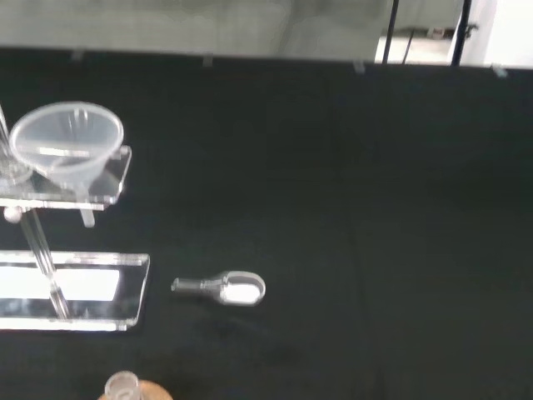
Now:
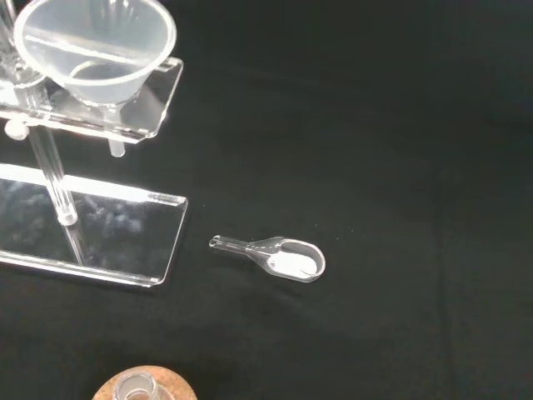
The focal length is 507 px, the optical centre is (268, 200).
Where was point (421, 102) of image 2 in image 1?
[332, 156]
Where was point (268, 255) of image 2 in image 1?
[220, 289]
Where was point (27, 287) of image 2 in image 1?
[26, 342]
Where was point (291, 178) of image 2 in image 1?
[233, 228]
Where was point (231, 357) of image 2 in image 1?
[197, 372]
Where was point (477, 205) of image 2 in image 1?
[383, 228]
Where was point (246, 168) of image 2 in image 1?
[195, 226]
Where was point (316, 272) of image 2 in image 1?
[259, 296]
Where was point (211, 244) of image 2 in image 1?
[172, 287]
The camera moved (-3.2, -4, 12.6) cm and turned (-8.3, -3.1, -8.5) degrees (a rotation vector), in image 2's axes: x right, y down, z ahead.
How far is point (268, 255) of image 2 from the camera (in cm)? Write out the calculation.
Same point in image 1: (220, 289)
Lens distortion: small
Corrected for the turn = (220, 289) rotated by (8.3, 3.1, 8.5) degrees = (241, 209)
Disparity in y = 209 - 255 = -46 px
Pixels from centre = 209 - 200 = 9 px
Depth = (focal length * move down - pixels from centre * move ahead) / disparity = (507 * (-4) - 9 * 12.6) / (-46) = (-2028 - 113.4) / (-46) = -2141.4 / (-46) = 46.6 cm
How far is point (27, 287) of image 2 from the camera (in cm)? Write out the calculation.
Same point in image 1: (26, 342)
Lens distortion: small
Corrected for the turn = (26, 342) rotated by (8.3, 3.1, 8.5) degrees = (52, 230)
Disparity in y = 230 - 287 = -57 px
Pixels from centre = 230 - 200 = 30 px
Depth = (focal length * move down - pixels from centre * move ahead) / disparity = (507 * (-4) - 30 * 12.6) / (-57) = (-2028 - 378) / (-57) = -2406 / (-57) = 42.2 cm
